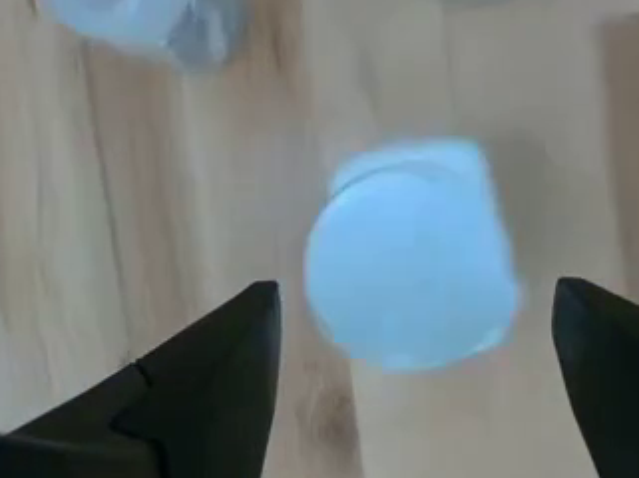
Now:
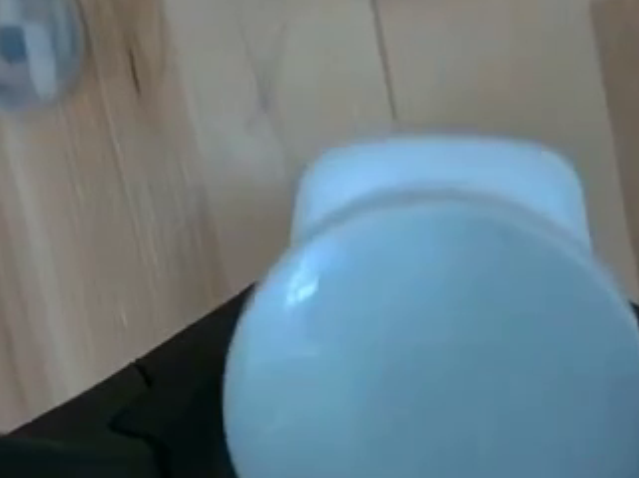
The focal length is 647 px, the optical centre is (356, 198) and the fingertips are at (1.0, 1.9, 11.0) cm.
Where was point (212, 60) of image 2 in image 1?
[331, 49]
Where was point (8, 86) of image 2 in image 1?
[198, 52]
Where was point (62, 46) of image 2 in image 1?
[231, 30]
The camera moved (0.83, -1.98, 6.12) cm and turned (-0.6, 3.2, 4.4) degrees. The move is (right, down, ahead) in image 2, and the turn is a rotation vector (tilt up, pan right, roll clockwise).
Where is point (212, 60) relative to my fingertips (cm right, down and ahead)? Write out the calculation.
Match in image 1: (331, 49)
Lens distortion: small
Corrected for the turn = (331, 49) rotated by (0.6, -3.2, -4.4) degrees = (283, 45)
Shift in x = 283 - 212 = 71 px
Pixels from centre = 283 - 356 = -73 px
Depth = (focal length * move right - pixels from centre * move ahead) / shift = (647 * 0.83 - (-73) * 6.12) / 71 = (537.01 - (-446.76)) / 71 = 983.77 / 71 = 13.9 cm
Right of the camera = (x - centre x) * depth / focal length = (212 - 356) * 13.9 / 647 = -3.1 cm
Down from the camera = (y - centre y) * depth / focal length = (60 - 198) * 13.9 / 647 = -3.0 cm
Offset = (right, down, depth) - fingertips = (-3.1, -3.0, 13.9) - (1.0, 1.9, 11.0) = (-4.1, -4.9, 2.9) cm
Would the fingertips close on that exact spot? no
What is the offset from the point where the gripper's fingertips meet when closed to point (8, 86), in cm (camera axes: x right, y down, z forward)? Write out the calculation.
Match in image 1: (198, 52)
Lens distortion: small
Corrected for the turn = (198, 52) rotated by (0.6, -3.2, -4.4) degrees = (147, 57)
Shift in x = 147 - 8 = 139 px
Pixels from centre = 147 - 356 = -209 px
Depth = (focal length * move right - pixels from centre * move ahead) / shift = (647 * 0.83 - (-209) * 6.12) / 139 = (537.01 - (-1279.08)) / 139 = 1816.09 / 139 = 13.1 cm
Right of the camera = (x - centre x) * depth / focal length = (8 - 356) * 13.1 / 647 = -7.0 cm
Down from the camera = (y - centre y) * depth / focal length = (86 - 198) * 13.1 / 647 = -2.3 cm
Offset = (right, down, depth) - fingertips = (-7.0, -2.3, 13.1) - (1.0, 1.9, 11.0) = (-8.0, -4.2, 2.1) cm
Would the fingertips close on that exact spot? no
